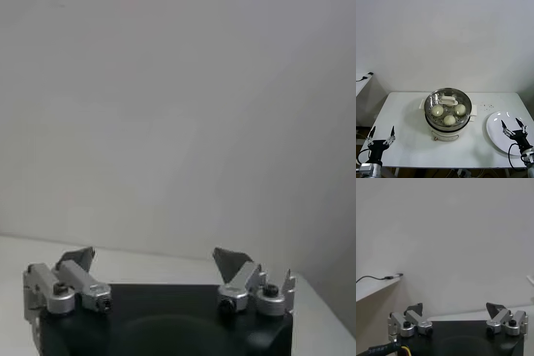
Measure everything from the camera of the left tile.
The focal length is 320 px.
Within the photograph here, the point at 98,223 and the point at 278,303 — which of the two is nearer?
the point at 278,303

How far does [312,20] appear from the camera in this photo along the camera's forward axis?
0.57 metres

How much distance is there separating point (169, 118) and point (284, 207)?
0.918ft

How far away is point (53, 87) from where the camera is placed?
580 mm

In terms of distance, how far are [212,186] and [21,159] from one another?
1.249 ft

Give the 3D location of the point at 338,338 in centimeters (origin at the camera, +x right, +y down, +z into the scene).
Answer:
(22.0, 22.2, 46.5)

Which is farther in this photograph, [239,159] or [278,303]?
[239,159]

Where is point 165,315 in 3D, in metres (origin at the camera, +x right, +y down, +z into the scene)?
(-0.006, 0.061, 0.141)

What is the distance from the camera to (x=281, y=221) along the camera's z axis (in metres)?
0.64

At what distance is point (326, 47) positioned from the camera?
577 mm

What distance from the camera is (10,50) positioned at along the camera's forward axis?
1.863 feet

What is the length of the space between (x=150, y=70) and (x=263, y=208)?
1.107 feet

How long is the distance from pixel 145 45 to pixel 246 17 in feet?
0.59

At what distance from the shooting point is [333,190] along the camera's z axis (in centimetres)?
62.9

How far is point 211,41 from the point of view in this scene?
56.9 centimetres

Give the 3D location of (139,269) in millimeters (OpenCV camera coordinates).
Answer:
(-72, 169, 580)

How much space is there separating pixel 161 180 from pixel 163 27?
10.90 inches

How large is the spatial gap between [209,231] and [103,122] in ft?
0.97

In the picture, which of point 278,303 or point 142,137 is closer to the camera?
point 278,303

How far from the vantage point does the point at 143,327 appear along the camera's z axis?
0.428ft

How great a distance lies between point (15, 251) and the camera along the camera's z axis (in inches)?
22.71
